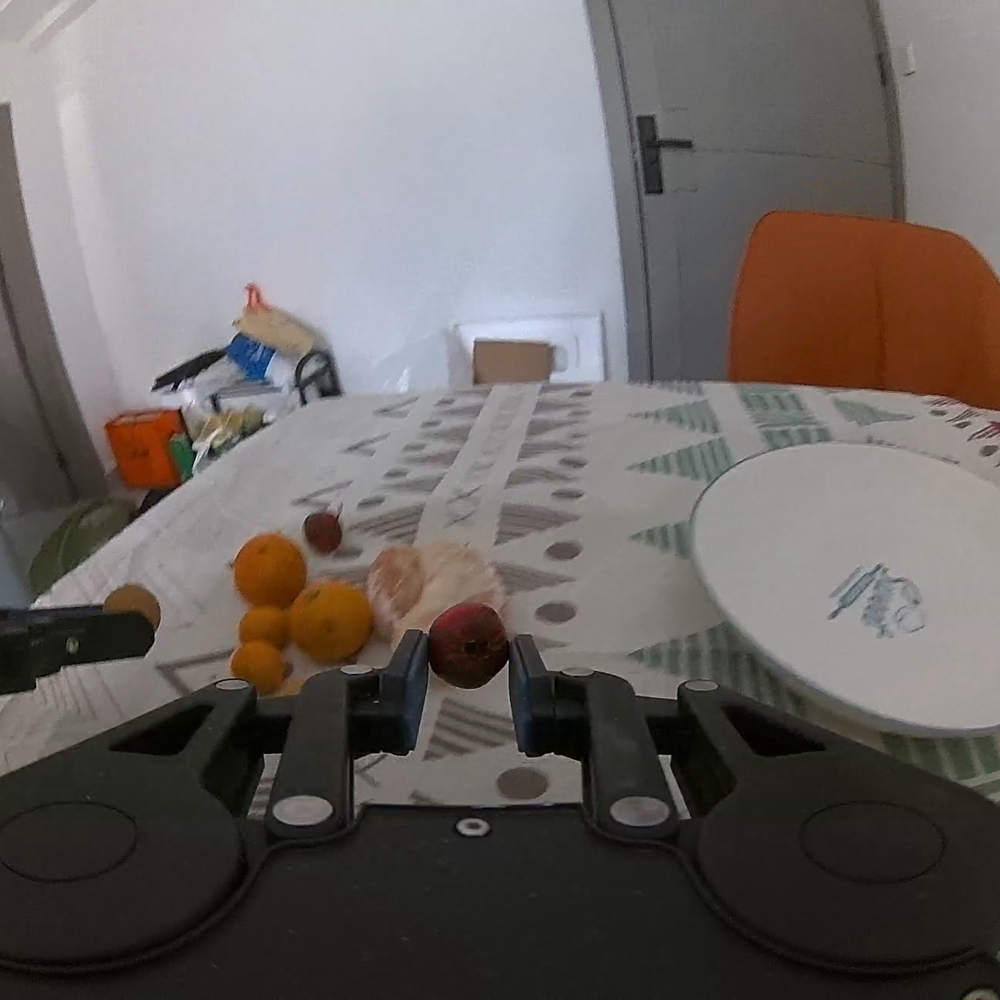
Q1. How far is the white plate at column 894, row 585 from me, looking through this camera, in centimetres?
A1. ~22.6 cm

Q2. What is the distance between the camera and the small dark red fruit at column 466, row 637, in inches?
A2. ~5.0 in

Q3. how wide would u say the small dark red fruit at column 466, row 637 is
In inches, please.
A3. ~0.7 in

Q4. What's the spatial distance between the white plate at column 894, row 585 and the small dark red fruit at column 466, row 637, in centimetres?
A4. ~23.2 cm

